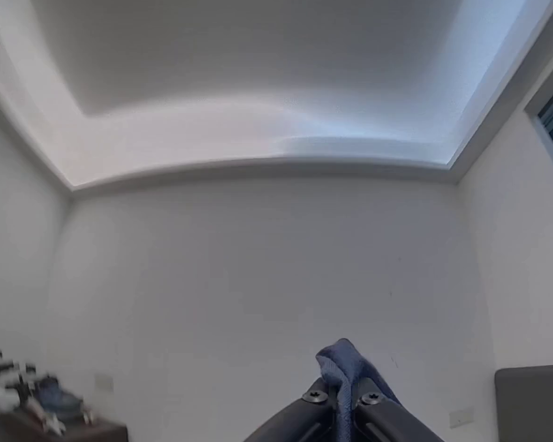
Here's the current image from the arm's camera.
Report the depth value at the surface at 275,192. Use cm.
178.5 cm

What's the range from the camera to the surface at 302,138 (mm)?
1842 mm

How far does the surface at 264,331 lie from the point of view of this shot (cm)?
136.5 cm

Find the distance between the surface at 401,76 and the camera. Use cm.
135.4 cm

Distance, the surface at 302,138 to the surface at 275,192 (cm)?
43.4 cm

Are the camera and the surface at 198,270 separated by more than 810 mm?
yes

